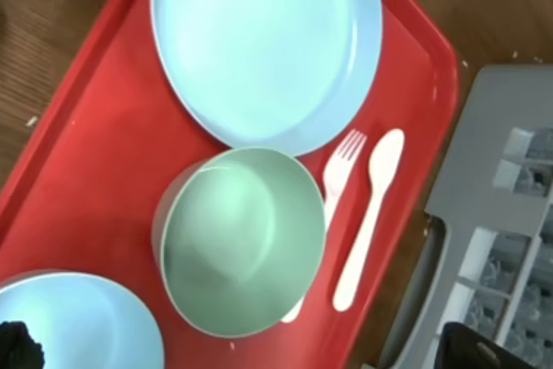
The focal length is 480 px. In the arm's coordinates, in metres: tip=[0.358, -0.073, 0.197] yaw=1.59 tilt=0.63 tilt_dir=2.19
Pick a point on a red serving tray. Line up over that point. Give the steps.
Red serving tray: at (119, 139)
Going straight down, the gripper lands at: (51, 201)
Offset right in the picture ≈ 0.040 m
Offset up in the picture ≈ 0.035 m
Picture right, in the arm's axes = (cos(yaw), sin(yaw)) = (cos(1.59), sin(1.59)) = (-0.019, 1.000)
Picture up, in the arm's axes = (-sin(yaw), cos(yaw)) = (-1.000, -0.019)
Move = offset right · picture right + offset up · picture up = 0.040 · (-0.019, 1.000) + 0.035 · (-1.000, -0.019) = (-0.036, 0.039) m
Target = tip + move = (0.358, -0.073) + (-0.036, 0.039) = (0.322, -0.034) m
Length of the move = √((-0.036)² + 0.039²) = 0.053 m
Lined up before the move (within 0.02 m)? 0.053 ≥ 0.02, so no
